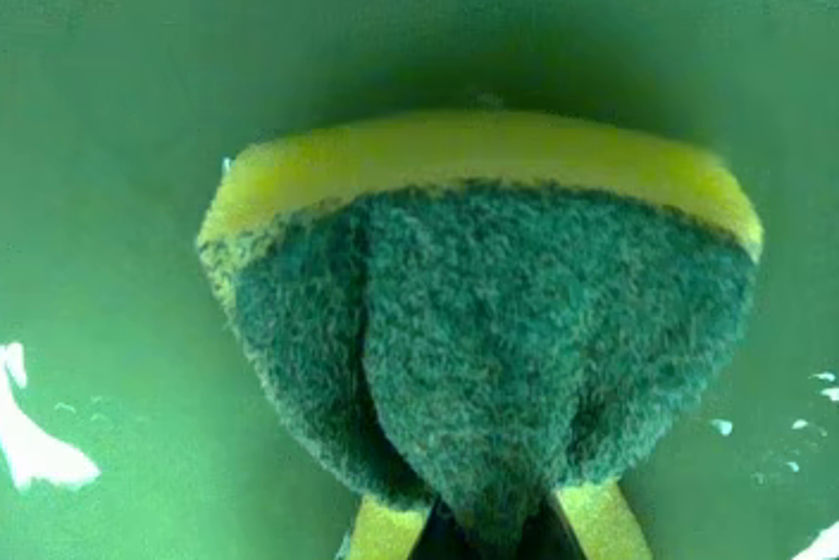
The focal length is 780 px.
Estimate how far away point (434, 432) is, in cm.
7.5
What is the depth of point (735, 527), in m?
0.11
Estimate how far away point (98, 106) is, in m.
0.09
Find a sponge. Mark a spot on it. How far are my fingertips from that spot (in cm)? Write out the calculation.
Where the fingertips would meet: at (497, 527), depth: about 9.5 cm
Sponge: at (482, 310), depth: about 7.2 cm
Ahead = object depth - fingertip depth = 7.2 - 9.5 = -2.3 cm
Right of the fingertips: about -0.1 cm
Down from the fingertips: about -2.8 cm
Straight-line distance = sqrt(ahead^2 + right^2 + down^2) = sqrt((-2.3)^2 + (-0.1)^2 + (-2.8)^2) = 3.6 cm
